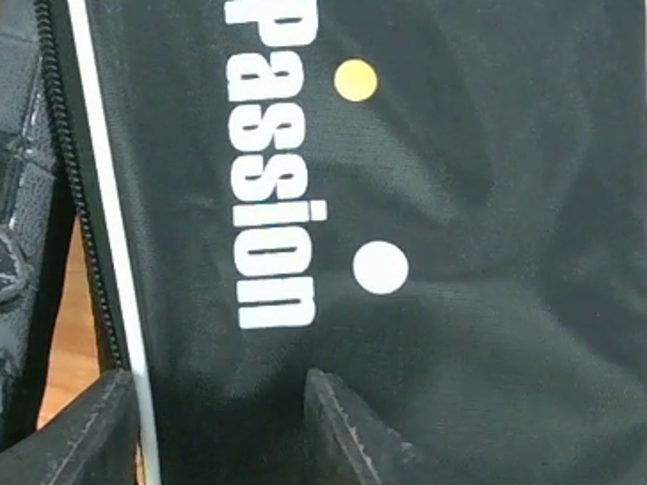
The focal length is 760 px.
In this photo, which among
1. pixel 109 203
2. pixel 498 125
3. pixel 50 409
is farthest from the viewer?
pixel 50 409

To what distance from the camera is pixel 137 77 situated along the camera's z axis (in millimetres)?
152

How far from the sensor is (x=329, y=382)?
0.447ft

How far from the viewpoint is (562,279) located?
0.543ft

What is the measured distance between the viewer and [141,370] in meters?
0.14

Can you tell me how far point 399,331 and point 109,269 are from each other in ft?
0.19

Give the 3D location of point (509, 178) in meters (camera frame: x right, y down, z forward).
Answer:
(0.038, -0.013, 0.166)

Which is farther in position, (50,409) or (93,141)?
(50,409)

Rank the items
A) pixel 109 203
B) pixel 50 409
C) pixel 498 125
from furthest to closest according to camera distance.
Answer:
pixel 50 409
pixel 498 125
pixel 109 203

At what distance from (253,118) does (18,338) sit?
6.4 centimetres

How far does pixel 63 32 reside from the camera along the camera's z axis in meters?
0.15

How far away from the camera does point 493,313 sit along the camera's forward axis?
15.9cm

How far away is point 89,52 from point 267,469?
90 millimetres

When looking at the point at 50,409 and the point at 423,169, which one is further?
the point at 50,409

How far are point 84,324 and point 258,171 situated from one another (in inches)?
3.45

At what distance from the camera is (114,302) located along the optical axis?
0.14m

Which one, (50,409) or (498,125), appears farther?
(50,409)

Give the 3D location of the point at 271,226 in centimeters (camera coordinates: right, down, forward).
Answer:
(-1.1, -0.3, 15.1)

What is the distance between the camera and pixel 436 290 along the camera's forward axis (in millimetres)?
156

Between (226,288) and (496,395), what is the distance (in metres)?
0.06

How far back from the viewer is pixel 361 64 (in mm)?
159

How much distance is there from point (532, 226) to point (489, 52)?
1.50 inches

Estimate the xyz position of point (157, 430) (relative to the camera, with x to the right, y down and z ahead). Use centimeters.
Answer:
(-3.2, 3.6, 14.3)
